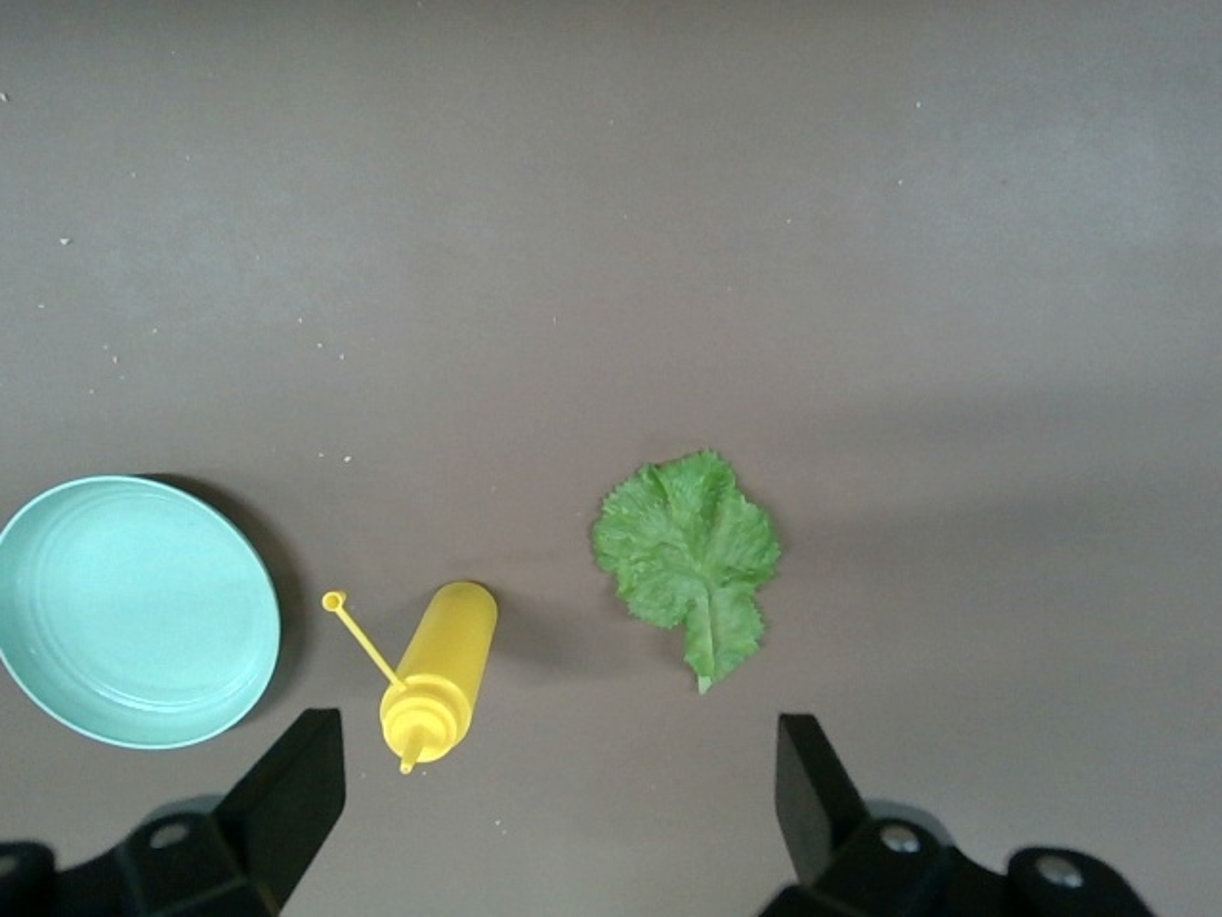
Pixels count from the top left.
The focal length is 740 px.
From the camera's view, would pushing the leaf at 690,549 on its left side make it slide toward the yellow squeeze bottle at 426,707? no
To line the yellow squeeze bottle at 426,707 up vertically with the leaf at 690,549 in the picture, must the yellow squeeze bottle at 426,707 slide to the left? no
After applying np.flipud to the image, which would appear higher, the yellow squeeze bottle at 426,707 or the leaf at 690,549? the yellow squeeze bottle
